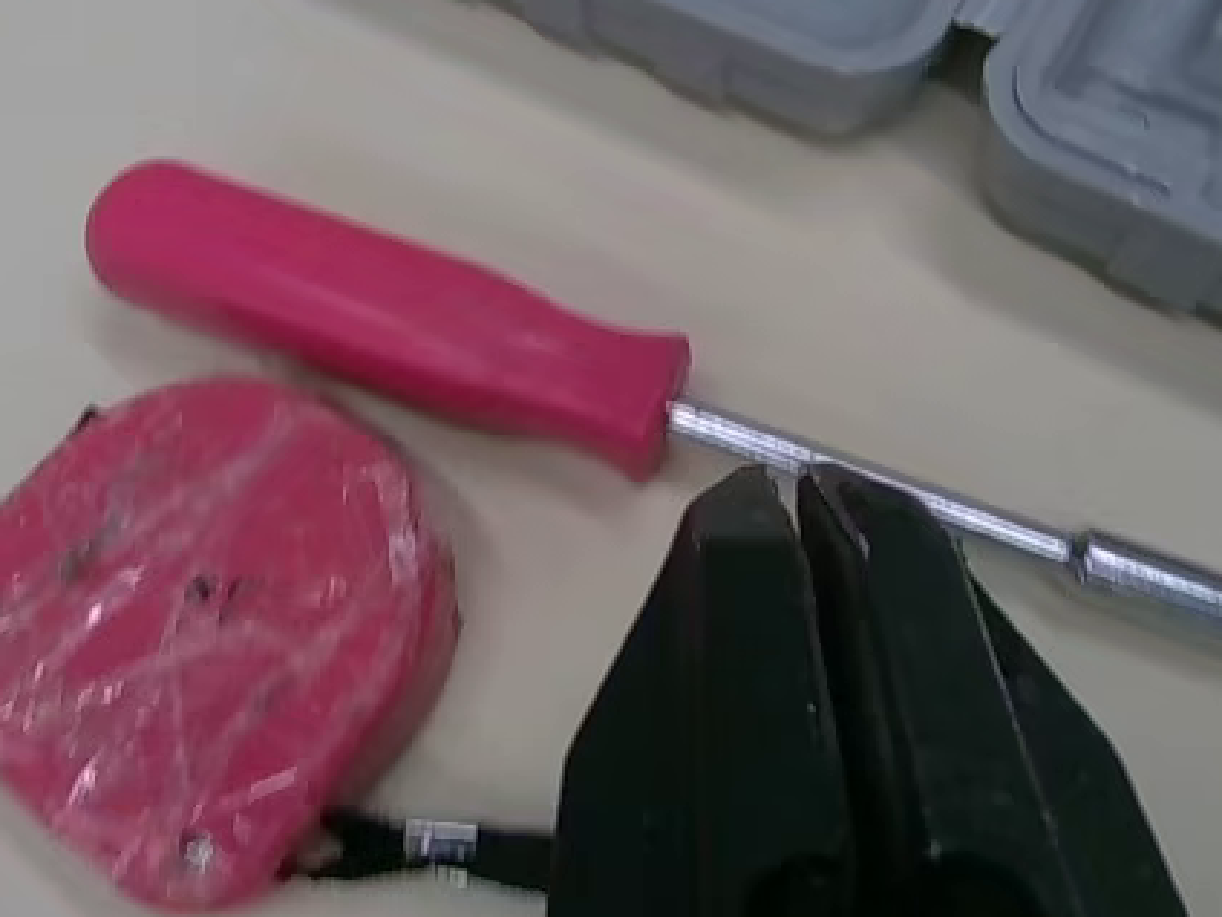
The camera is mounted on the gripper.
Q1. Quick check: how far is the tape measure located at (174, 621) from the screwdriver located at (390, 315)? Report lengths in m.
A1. around 0.045 meters

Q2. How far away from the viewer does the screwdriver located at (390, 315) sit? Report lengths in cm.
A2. around 14.6 centimeters

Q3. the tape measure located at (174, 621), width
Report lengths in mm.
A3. around 56 millimeters

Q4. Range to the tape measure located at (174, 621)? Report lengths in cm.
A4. around 12.9 centimeters

